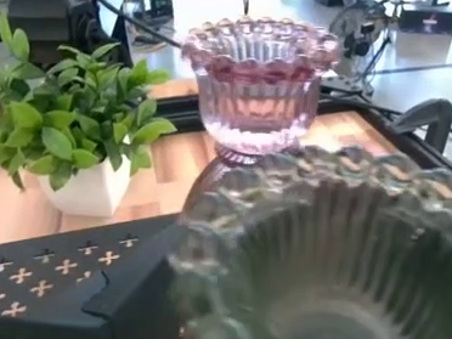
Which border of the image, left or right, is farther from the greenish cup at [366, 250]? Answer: left
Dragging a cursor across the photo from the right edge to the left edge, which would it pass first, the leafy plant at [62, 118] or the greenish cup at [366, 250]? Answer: the greenish cup
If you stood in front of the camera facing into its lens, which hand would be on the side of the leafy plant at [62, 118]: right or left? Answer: right
